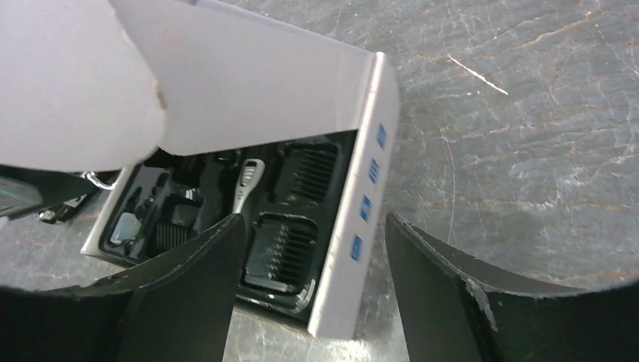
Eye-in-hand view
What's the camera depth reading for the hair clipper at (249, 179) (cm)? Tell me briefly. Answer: The depth is 26 centimeters.
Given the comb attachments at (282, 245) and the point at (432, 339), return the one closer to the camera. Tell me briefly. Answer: It's the point at (432, 339).
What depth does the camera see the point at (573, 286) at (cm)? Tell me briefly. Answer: It's about 18 centimeters away.
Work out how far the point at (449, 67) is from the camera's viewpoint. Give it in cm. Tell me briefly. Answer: 29 centimeters from the camera.
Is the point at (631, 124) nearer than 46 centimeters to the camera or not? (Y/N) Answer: Y
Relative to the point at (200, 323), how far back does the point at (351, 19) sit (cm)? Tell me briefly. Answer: The point at (351, 19) is 29 centimeters farther back.
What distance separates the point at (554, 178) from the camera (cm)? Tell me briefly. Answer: Maybe 21 centimeters.
